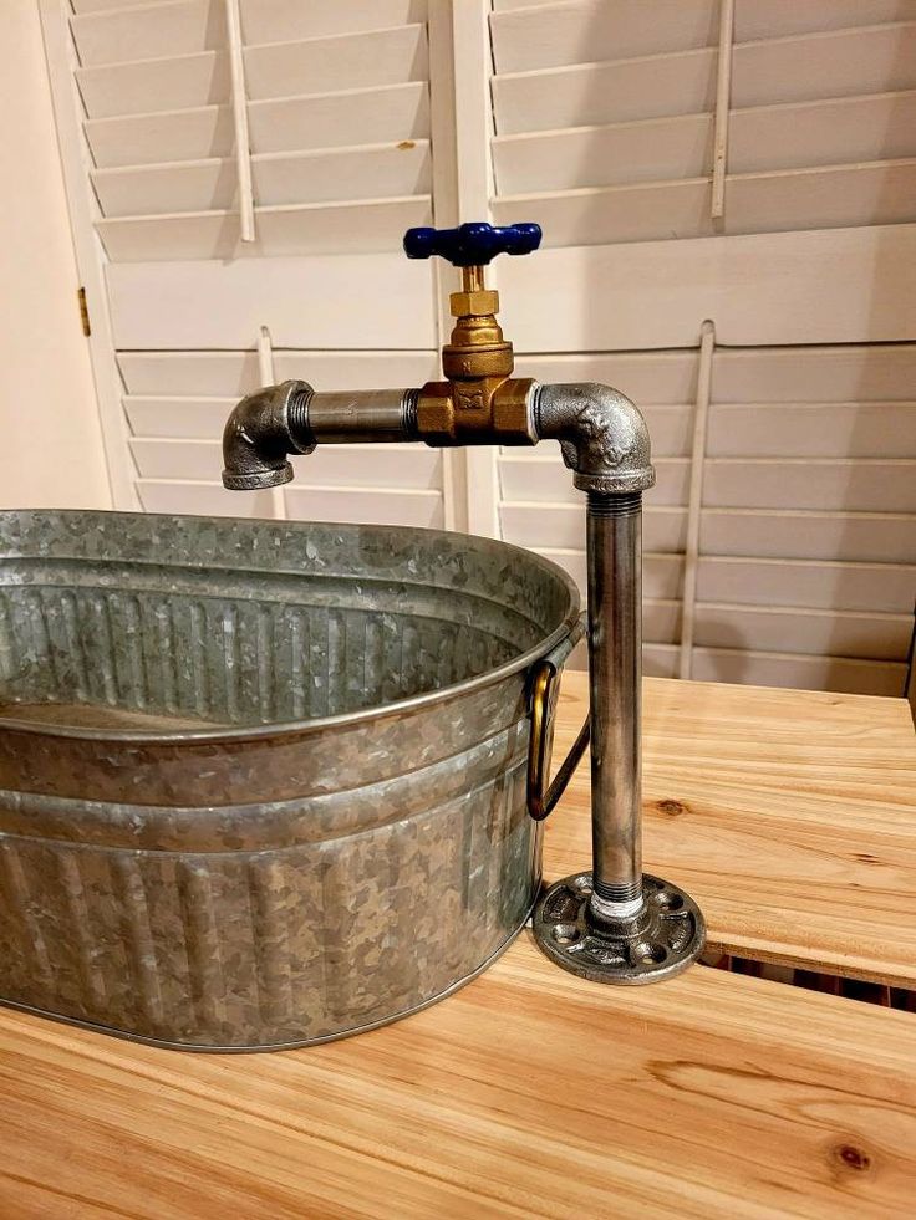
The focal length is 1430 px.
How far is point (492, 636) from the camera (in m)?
0.778
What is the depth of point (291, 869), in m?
0.575
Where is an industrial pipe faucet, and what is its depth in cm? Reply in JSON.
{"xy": [615, 485], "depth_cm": 59.8}
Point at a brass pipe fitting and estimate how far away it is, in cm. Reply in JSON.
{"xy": [476, 378], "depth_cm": 61.7}
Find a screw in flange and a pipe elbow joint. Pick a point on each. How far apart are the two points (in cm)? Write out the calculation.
Screw in flange: pixel (620, 938), depth: about 66.0 cm
Pipe elbow joint: pixel (596, 437), depth: about 59.7 cm
Difference across the image: about 22.5 cm
Depth difference = 66.0 - 59.7 = 6.3 cm
Total distance = sqrt(difference across the image^2 + depth difference^2) = sqrt(22.5^2 + 6.3^2) = 23.4 cm
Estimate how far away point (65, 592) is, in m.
0.897
